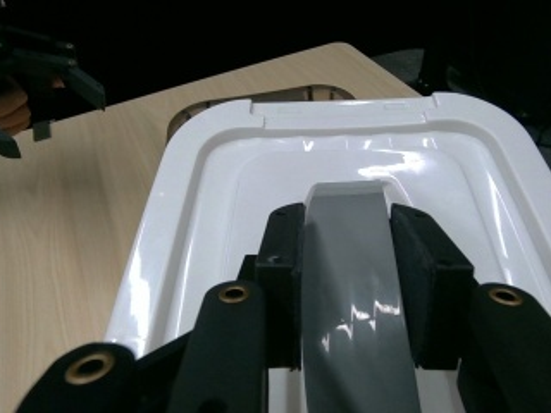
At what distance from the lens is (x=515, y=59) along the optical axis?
140.8 cm

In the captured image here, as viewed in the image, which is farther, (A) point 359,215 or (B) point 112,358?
(A) point 359,215

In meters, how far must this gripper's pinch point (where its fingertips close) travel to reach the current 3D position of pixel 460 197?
0.076

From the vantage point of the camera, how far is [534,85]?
1418 millimetres

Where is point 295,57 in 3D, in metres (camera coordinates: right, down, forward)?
(0.036, -0.261, 0.655)

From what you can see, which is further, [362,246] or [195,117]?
[195,117]

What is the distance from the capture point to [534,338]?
0.054 m

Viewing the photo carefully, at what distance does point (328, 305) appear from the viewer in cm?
7.9

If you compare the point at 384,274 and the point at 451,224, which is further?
the point at 451,224

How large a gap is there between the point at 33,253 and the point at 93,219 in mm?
65

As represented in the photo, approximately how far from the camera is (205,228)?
15.5 centimetres

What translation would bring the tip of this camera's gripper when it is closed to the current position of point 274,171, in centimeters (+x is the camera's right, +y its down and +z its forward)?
(-1.9, -2.3, 6.0)

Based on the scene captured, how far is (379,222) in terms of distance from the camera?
0.091 meters

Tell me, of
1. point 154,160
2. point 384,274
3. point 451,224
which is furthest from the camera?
point 154,160

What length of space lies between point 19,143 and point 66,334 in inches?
12.93

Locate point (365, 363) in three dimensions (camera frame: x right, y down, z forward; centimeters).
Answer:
(1.8, 3.1, 7.1)

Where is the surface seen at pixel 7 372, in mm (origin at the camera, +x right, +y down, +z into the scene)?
(-220, 138, 330)

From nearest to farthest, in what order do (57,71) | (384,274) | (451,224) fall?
(384,274)
(451,224)
(57,71)

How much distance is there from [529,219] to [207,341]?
133mm

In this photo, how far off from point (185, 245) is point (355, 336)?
0.088 metres

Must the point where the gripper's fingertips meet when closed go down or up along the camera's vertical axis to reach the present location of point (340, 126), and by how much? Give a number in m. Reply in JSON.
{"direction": "up", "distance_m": 0.045}

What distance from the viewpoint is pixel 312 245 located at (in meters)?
0.089

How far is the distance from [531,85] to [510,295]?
176.1 cm

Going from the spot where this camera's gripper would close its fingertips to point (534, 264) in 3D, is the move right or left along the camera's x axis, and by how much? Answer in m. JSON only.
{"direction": "right", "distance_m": 0.071}

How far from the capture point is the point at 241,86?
1.978ft

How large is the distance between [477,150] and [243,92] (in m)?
0.473

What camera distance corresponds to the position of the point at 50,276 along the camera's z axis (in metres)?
0.392
